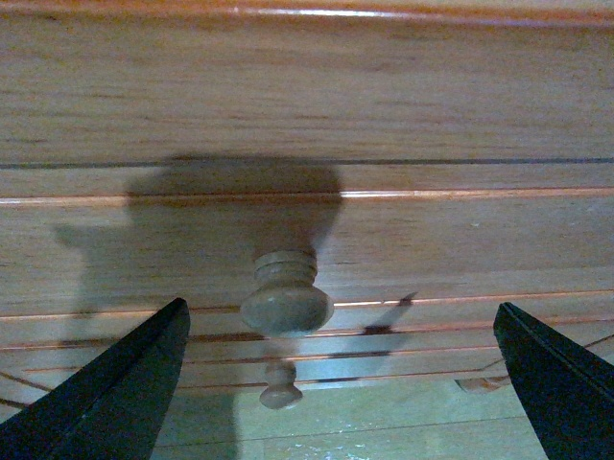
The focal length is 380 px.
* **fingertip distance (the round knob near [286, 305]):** 19 mm
